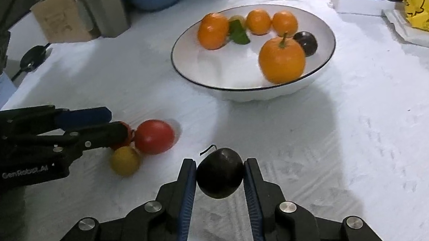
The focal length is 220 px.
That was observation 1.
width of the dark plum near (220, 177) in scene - 2.8cm
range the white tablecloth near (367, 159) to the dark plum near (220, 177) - 11.3cm
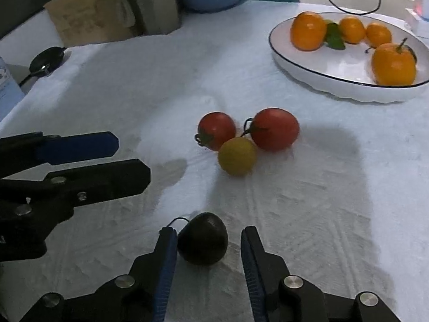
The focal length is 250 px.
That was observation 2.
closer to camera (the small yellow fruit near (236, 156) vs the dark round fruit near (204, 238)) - The dark round fruit
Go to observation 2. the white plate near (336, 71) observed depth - 20.8cm
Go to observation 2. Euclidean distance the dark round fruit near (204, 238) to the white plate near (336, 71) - 19.9cm
